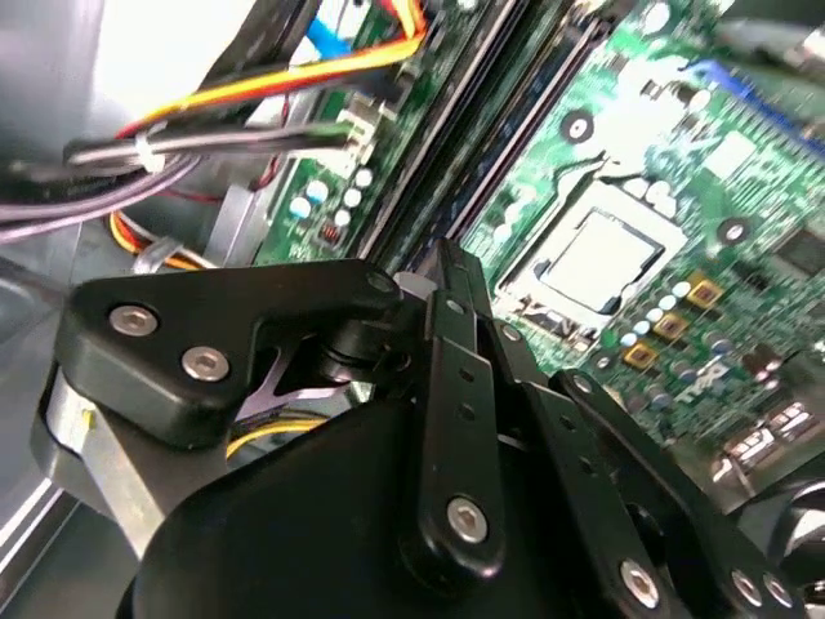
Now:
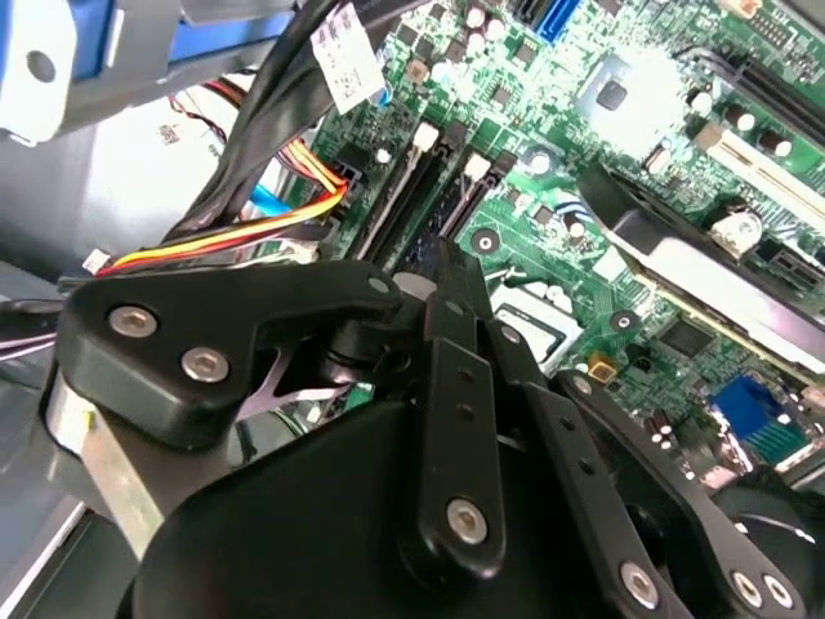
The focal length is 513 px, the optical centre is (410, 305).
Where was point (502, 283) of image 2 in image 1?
[595, 179]
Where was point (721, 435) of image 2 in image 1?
out of view
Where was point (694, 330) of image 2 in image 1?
[819, 242]
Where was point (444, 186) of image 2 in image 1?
[536, 48]
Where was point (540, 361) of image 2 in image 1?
[631, 281]
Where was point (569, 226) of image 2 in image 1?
[685, 100]
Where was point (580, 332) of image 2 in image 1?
[682, 243]
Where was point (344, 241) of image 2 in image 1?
[407, 128]
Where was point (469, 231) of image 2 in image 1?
[560, 114]
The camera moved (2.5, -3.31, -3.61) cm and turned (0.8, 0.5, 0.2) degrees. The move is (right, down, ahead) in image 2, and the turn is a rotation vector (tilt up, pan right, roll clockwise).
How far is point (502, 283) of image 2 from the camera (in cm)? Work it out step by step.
Match in image 1: (595, 179)
Lens distortion: small
Without the rotation = (595, 179) rotated by (-0.8, -0.5, -0.2) degrees = (589, 186)
Shift in y = 186 - 283 = -97 px
Pixels from centre = 186 - 305 = -119 px
Depth = (focal length × move down - pixels from centre × move ahead) / shift = (513 × (-3.31) - (-119) × (-3.61)) / (-97) = (-1698.03 - 429.59) / (-97) = -2127.62 / (-97) = 21.9 cm
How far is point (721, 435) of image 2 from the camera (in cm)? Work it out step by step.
Match in image 1: out of view, so can't triangulate
Estimated depth ≈ 25.7 cm
